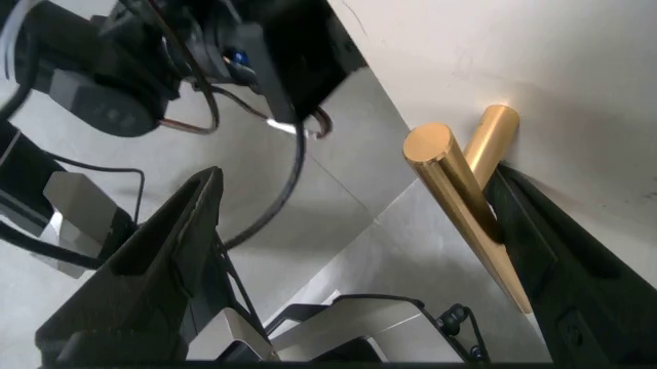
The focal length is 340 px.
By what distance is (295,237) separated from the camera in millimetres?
796

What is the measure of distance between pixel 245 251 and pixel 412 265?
396 millimetres

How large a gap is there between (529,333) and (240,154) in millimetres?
622

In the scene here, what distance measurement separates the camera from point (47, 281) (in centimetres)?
64.3

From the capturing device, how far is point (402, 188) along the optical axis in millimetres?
811

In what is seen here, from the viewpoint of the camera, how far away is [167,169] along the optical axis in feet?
1.957

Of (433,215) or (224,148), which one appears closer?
(224,148)

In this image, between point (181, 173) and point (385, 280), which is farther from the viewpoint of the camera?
point (385, 280)

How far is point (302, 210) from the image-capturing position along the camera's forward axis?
750 mm

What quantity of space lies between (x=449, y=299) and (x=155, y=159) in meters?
0.655

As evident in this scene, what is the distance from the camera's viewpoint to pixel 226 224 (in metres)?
0.738

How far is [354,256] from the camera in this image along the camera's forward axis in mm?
896

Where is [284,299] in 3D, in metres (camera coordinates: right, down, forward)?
(-0.121, 0.333, 0.953)

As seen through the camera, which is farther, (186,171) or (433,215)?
(433,215)

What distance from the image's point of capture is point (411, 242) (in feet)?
2.723

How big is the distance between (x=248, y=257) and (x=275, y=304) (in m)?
0.243

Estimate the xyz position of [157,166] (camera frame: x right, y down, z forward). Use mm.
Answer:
(-299, -29, 589)

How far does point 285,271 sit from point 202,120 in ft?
1.513

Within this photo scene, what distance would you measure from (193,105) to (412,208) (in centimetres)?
56.5

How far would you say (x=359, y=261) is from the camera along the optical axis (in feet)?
2.904

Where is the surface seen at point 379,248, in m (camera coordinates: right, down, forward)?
(0.133, 0.170, 0.866)
